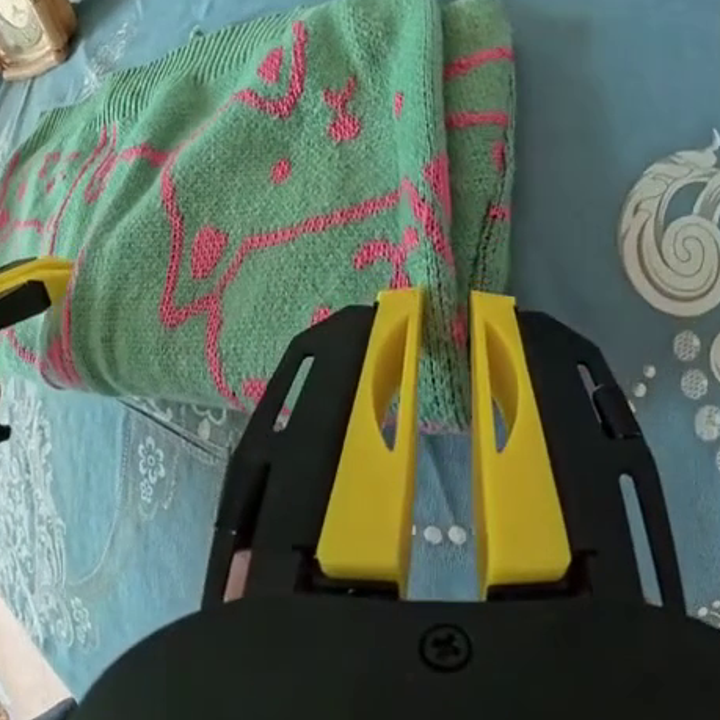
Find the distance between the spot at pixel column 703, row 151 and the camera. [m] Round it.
Around 0.17 m

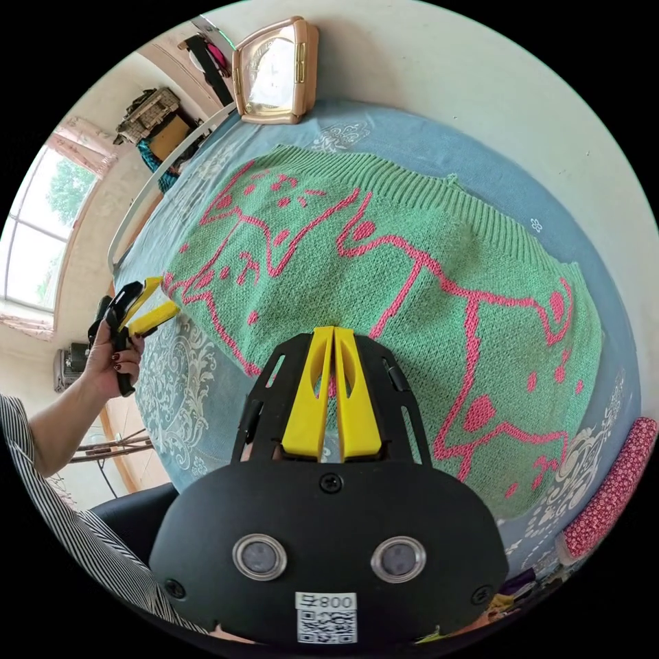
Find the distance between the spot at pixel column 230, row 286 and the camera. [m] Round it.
Around 0.20 m

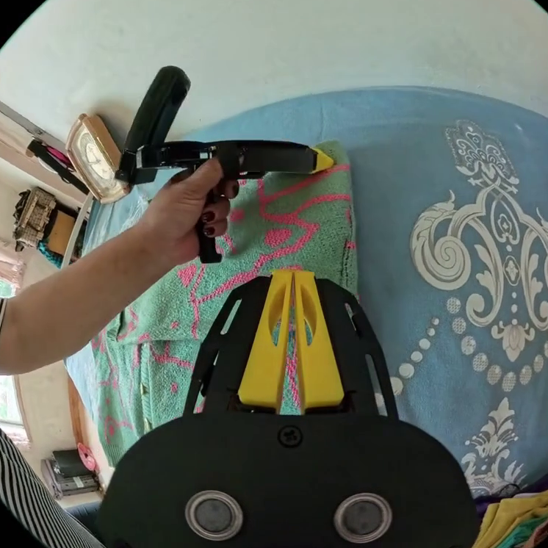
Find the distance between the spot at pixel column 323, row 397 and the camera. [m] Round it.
Around 0.06 m

